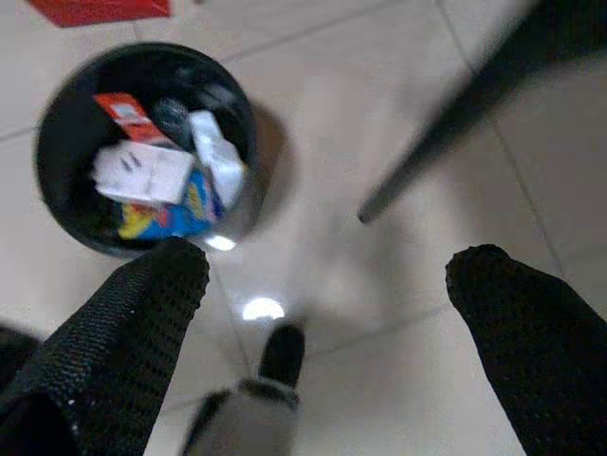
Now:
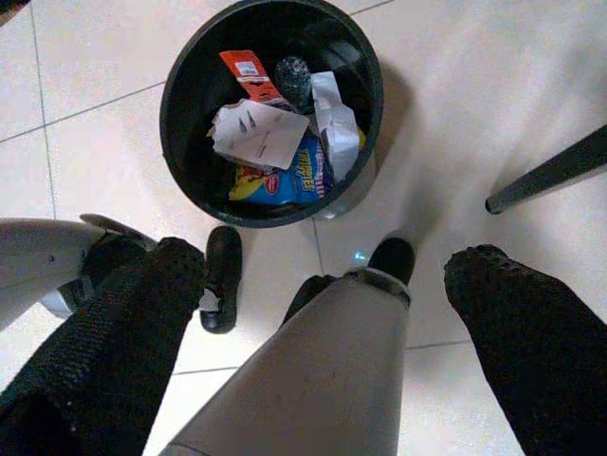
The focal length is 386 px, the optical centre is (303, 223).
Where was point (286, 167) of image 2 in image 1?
[175, 201]
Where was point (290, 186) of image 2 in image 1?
[182, 219]
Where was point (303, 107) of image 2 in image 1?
[184, 145]
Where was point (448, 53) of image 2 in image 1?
[311, 94]
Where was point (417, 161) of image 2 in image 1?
[297, 187]
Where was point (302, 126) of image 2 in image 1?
[186, 162]
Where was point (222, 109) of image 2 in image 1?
[101, 150]
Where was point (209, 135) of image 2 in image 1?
[89, 176]
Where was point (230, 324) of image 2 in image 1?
hidden
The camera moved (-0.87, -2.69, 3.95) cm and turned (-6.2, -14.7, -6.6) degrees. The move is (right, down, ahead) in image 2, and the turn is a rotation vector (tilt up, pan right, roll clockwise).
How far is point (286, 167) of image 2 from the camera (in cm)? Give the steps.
Match in image 1: (175, 201)
Lens distortion: small
With the camera's turn undone = (175, 201) rotated by (6.2, 14.7, 6.6) degrees = (283, 152)
Parallax in y = 152 - 167 = -15 px
Pixels from centre = 152 - 223 = -71 px
Depth = (focal length * move down - pixels from centre * move ahead) / parallax = (386 * (-2.69) - (-71) * 3.95) / (-15) = (-1038.34 - (-280.45)) / (-15) = -757.89 / (-15) = 50.5 cm
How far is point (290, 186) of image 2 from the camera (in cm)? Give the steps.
Match in image 1: (182, 219)
Lens distortion: small
With the camera's turn undone = (182, 219) rotated by (6.2, 14.7, 6.6) degrees = (288, 170)
Parallax in y = 170 - 186 = -16 px
Pixels from centre = 170 - 223 = -53 px
Depth = (focal length * move down - pixels from centre * move ahead) / parallax = (386 * (-2.69) - (-53) * 3.95) / (-16) = (-1038.34 - (-209.35)) / (-16) = -828.99 / (-16) = 51.8 cm
